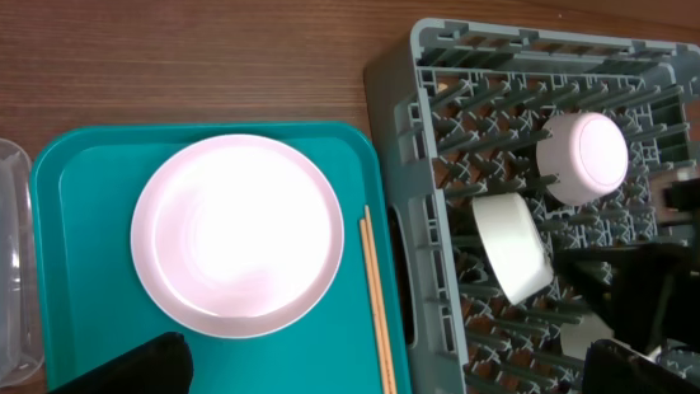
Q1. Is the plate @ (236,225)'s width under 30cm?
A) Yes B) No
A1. A)

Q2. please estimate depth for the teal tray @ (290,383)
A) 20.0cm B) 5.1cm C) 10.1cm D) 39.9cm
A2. D)

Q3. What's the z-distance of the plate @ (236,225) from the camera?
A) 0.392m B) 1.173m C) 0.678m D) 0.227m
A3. A)

